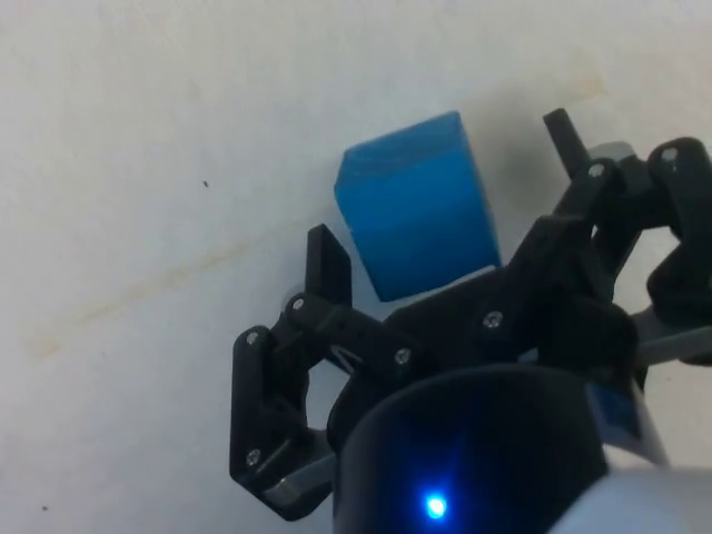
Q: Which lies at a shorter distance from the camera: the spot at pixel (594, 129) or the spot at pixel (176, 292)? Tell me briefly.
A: The spot at pixel (594, 129), I think.
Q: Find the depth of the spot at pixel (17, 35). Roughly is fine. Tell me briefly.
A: It's 27 cm away.
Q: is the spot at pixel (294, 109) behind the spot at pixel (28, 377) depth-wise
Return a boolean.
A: false
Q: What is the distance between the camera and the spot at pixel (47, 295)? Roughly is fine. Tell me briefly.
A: Roughly 33 cm.
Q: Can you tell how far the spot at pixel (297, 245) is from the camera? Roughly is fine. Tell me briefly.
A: 31 cm, roughly.
